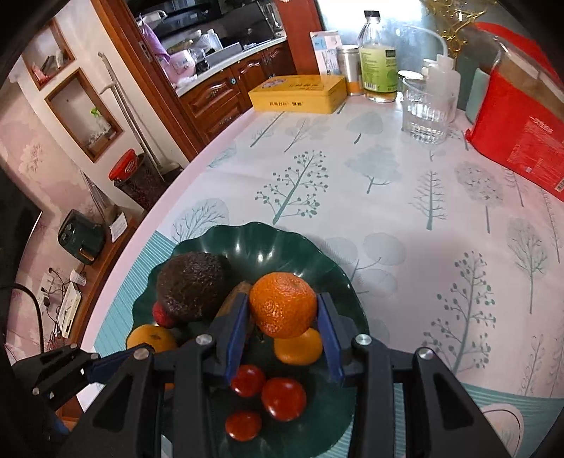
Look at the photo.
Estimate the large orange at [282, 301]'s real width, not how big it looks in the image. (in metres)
The true width of the large orange at [282, 301] is 0.036 m.
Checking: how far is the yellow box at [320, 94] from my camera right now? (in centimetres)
The z-distance from the camera to the yellow box at [320, 94] is 30.3 cm.
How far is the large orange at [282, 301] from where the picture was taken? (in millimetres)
The camera sees the large orange at [282, 301] at a depth of 107 mm.
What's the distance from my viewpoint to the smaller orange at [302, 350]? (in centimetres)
From the lens, the smaller orange at [302, 350] is about 13.7 cm away.
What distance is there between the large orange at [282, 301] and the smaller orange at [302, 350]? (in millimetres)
In the real scene, the large orange at [282, 301] and the smaller orange at [302, 350] are separated by 57 mm, point to point.
